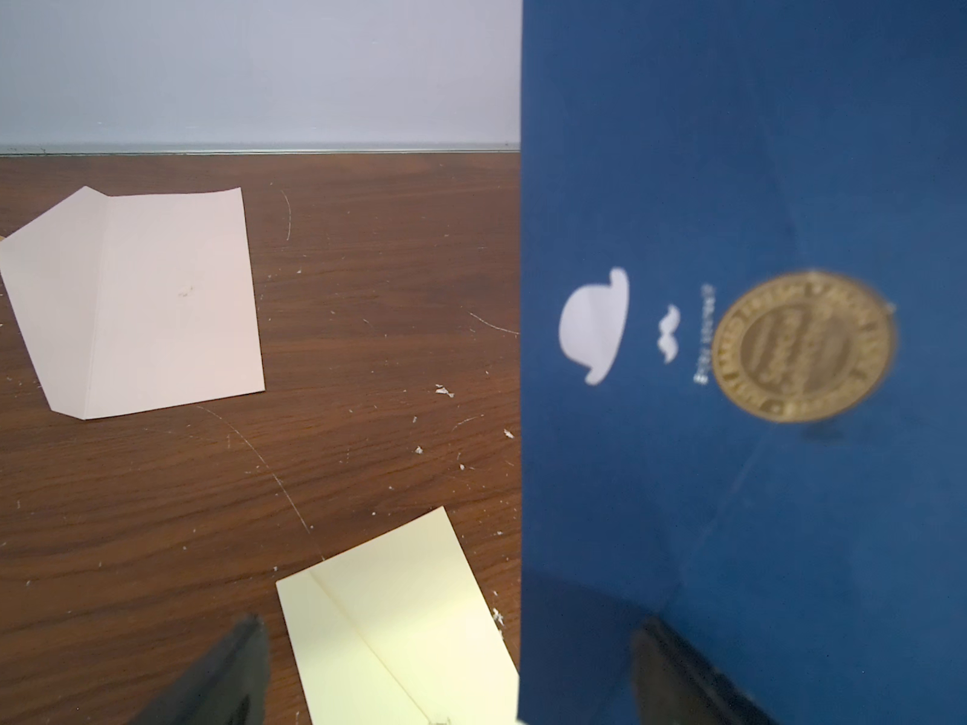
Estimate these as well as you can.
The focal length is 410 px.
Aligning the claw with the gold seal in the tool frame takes 6 cm to the right and 6 cm up.
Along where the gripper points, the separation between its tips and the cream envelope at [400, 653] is 8 cm.
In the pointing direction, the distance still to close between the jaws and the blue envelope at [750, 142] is 1 cm.
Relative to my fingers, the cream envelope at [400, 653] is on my left.
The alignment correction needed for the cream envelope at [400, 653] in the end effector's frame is 3 cm to the left and 14 cm down.
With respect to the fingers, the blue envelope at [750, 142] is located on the right.
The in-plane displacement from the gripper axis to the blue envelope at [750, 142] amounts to 5 cm to the right and 9 cm up.
